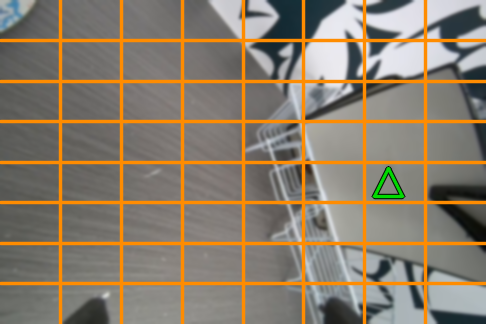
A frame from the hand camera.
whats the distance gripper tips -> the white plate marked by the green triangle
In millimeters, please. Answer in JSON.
{"value_mm": 317}
